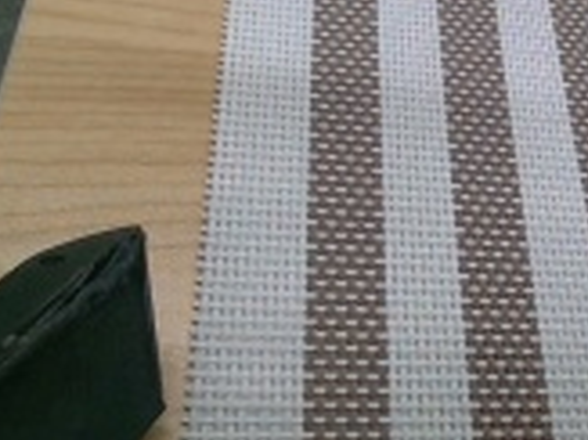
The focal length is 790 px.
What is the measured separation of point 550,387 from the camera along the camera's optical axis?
0.349 feet

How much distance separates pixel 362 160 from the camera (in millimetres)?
124

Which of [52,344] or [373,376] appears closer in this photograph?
[52,344]

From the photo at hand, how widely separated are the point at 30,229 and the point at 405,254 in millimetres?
52

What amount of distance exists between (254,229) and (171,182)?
14mm

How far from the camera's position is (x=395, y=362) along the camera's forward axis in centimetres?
10.7

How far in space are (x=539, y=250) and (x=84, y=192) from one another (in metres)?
0.067

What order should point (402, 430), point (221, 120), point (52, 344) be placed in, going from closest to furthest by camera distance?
point (52, 344) < point (402, 430) < point (221, 120)

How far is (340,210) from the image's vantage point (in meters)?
0.119

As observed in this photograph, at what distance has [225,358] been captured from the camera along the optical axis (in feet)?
0.351

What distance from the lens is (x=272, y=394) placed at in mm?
105

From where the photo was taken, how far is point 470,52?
137 mm

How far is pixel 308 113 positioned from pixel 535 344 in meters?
0.051

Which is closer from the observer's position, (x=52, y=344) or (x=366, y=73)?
(x=52, y=344)

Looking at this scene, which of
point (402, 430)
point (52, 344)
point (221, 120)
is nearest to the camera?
point (52, 344)

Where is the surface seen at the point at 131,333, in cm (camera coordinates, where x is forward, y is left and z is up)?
(8.5, 1.6, -1.2)

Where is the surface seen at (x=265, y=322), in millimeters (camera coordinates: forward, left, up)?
(110, 3, -14)

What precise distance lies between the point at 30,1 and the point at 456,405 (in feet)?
0.302

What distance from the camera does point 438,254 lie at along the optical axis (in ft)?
0.381

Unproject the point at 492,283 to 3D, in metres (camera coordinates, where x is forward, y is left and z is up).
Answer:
(0.114, -0.030, -0.009)

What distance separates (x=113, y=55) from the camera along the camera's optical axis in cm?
13.1

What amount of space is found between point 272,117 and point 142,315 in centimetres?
4.9

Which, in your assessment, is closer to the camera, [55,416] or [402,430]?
[55,416]
